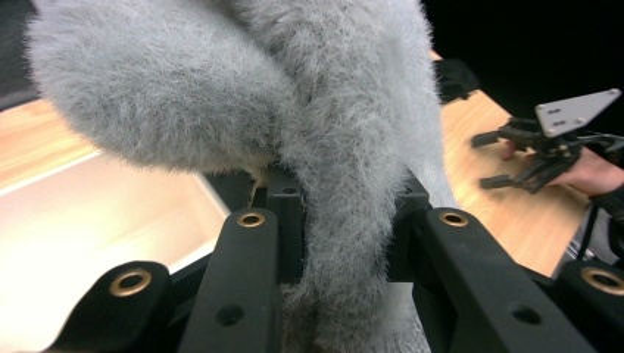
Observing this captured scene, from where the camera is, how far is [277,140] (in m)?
0.092

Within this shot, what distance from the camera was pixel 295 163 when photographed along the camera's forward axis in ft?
0.297

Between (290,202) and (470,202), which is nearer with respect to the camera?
(290,202)

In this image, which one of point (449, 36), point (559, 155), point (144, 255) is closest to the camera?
point (144, 255)

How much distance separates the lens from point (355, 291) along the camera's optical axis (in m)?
0.086

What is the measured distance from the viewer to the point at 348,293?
0.283 feet

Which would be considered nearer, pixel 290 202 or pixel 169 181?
pixel 290 202

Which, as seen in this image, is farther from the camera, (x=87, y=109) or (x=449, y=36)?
(x=449, y=36)

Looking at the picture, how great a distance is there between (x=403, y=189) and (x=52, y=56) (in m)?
0.094

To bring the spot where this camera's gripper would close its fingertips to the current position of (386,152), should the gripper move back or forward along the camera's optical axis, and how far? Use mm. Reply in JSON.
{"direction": "back", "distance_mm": 28}

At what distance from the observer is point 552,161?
0.447 meters

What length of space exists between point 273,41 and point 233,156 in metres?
0.034

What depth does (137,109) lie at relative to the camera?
81mm

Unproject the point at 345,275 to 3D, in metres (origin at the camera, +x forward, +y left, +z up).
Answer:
(0.086, -0.009, -0.027)

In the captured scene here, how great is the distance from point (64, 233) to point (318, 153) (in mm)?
284

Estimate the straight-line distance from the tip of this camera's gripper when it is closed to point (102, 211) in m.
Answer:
0.255

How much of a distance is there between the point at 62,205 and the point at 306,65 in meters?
0.252

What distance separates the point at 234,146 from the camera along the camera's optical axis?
9.1cm

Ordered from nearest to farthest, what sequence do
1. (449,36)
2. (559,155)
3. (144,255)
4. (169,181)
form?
(169,181) < (144,255) < (559,155) < (449,36)

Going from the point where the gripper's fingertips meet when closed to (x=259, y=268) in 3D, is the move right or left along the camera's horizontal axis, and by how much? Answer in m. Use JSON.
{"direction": "left", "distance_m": 0.019}

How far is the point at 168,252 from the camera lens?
1.116 feet

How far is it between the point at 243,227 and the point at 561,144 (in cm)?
49.7

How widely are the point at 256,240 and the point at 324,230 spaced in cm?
2.3

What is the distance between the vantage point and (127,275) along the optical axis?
0.198 feet

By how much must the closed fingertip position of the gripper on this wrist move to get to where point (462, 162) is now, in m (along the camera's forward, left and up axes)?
(0.403, -0.235, 0.031)

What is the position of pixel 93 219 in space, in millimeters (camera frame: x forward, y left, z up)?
(279, 193, -38)

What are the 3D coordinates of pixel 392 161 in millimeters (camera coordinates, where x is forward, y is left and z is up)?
(86, -22, 4)
